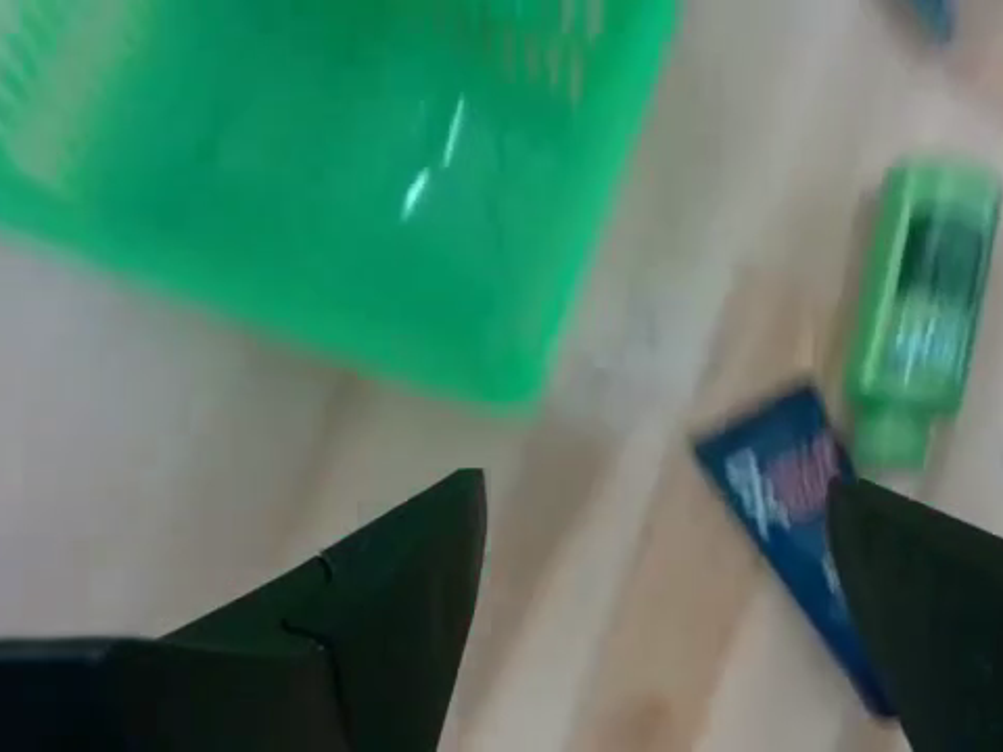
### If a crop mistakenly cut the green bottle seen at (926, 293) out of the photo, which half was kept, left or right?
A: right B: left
B: left

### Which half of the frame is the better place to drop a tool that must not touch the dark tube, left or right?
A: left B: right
A: left

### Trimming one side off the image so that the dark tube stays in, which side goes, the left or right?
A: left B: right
A: left

